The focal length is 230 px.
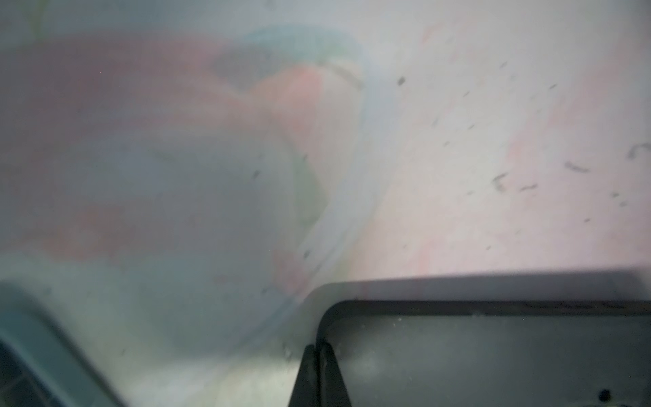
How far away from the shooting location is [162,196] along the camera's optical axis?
8.6 cm

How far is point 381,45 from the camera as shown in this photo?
8.0cm

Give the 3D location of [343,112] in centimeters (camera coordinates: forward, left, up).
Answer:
(8.3, -1.0, 3.7)

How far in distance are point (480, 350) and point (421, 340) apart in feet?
0.084

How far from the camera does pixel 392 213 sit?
0.089 metres

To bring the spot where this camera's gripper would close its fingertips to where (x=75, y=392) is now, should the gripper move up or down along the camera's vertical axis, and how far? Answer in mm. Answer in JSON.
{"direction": "down", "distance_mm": 18}

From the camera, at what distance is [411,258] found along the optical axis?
0.300ft

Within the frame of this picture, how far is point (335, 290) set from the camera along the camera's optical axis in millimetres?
93

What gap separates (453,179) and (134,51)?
0.122m

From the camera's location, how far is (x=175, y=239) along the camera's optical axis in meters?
0.089

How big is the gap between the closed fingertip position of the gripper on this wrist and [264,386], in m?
0.027

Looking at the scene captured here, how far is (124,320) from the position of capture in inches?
3.67

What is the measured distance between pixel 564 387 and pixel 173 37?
201mm

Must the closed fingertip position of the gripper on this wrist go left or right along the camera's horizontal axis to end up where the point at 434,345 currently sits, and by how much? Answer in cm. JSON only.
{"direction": "right", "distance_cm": 4.9}

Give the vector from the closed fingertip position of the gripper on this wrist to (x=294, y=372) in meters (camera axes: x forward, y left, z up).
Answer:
(0.004, 0.009, -0.009)

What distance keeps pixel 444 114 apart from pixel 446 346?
0.086 meters

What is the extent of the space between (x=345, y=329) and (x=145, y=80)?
0.372ft

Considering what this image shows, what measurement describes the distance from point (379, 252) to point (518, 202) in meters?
0.057

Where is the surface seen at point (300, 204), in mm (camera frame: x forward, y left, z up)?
(88, 6, 6)

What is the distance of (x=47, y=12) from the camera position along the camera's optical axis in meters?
0.077

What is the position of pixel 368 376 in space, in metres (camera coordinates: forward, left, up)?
(0.095, -0.021, -0.060)

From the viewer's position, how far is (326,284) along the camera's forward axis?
9.3 centimetres
